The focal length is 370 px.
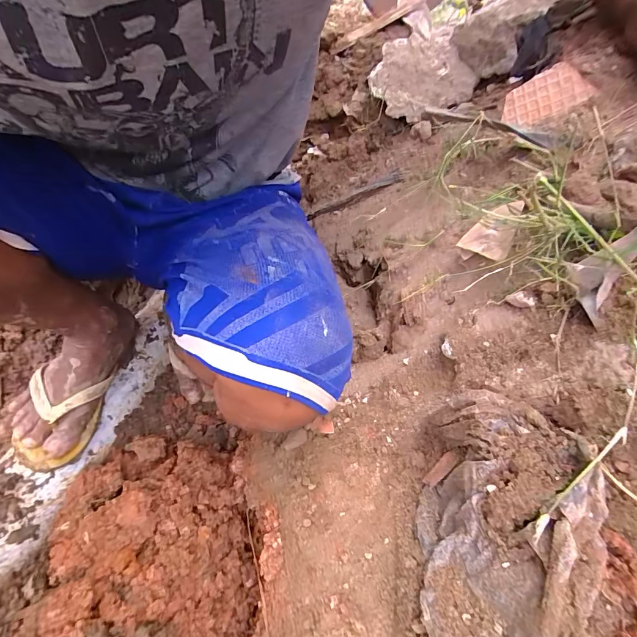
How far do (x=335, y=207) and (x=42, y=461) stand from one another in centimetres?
50.0

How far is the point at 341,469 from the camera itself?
341 millimetres

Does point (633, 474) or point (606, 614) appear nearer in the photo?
point (606, 614)

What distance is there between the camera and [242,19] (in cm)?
21.9

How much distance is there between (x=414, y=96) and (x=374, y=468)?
476mm

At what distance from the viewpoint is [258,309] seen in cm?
25.1

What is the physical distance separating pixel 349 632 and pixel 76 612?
23.1cm

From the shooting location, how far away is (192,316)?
288mm

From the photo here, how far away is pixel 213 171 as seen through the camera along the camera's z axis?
384mm

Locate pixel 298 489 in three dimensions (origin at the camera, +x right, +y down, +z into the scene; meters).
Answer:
(-0.018, 0.152, 0.332)

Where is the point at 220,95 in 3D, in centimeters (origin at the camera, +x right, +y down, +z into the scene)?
(-7.1, -16.3, 27.2)

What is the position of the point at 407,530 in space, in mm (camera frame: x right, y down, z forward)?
(68, 162, 286)

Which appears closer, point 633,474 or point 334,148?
point 633,474

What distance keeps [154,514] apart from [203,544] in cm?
6.4

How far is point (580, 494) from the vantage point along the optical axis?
20.7 centimetres

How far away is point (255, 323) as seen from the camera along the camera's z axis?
0.807 feet

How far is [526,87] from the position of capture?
0.358 meters

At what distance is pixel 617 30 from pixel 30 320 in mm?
624

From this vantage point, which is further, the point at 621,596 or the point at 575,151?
the point at 575,151

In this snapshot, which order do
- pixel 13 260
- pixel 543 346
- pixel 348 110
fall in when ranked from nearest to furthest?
pixel 543 346 < pixel 13 260 < pixel 348 110

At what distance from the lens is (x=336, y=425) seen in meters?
0.373

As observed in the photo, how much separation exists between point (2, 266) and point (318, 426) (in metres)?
0.313

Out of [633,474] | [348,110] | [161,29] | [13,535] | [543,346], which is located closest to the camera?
[161,29]
